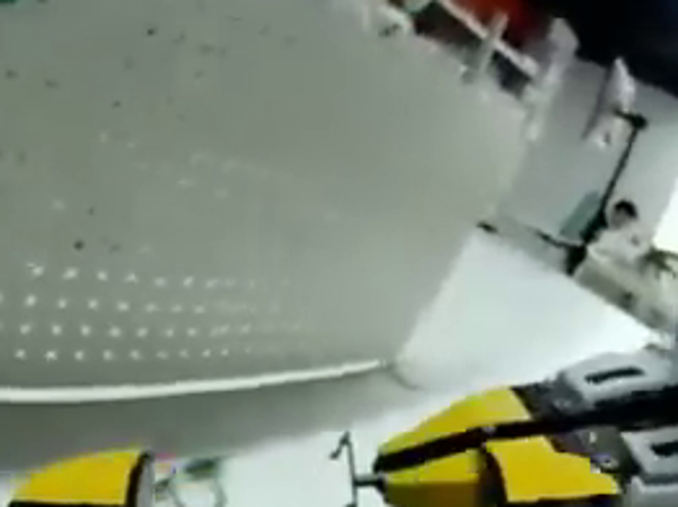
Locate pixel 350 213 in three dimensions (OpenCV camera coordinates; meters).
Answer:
(0.011, -0.039, 0.533)

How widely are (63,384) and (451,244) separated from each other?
48.8 centimetres

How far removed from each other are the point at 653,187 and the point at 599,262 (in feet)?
7.60

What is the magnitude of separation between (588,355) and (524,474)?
49.58 inches

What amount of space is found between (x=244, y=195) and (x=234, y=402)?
0.728 feet

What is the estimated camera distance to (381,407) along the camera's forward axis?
0.65 m

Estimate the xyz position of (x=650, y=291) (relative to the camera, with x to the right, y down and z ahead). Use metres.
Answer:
(2.003, 0.284, 3.138)

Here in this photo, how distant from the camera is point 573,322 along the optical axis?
1429mm

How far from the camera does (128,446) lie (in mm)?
409

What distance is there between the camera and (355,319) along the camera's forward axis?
64.1cm

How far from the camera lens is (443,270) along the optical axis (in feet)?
2.38

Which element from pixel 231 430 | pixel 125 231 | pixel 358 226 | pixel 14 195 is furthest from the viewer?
pixel 358 226

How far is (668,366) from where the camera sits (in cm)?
17.3

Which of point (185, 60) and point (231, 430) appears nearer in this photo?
point (185, 60)

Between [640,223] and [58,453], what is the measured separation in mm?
5633

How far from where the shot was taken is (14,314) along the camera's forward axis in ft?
1.15

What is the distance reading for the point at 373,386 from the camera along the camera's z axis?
68.7 centimetres

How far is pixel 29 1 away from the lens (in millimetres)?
252

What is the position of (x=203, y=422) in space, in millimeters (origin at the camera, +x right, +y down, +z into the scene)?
(-123, 159, 483)

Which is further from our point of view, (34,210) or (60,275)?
(60,275)

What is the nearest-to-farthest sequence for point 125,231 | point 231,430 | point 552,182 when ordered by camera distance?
point 125,231, point 231,430, point 552,182

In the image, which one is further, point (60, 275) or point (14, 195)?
point (60, 275)

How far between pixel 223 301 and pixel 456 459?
0.37 m
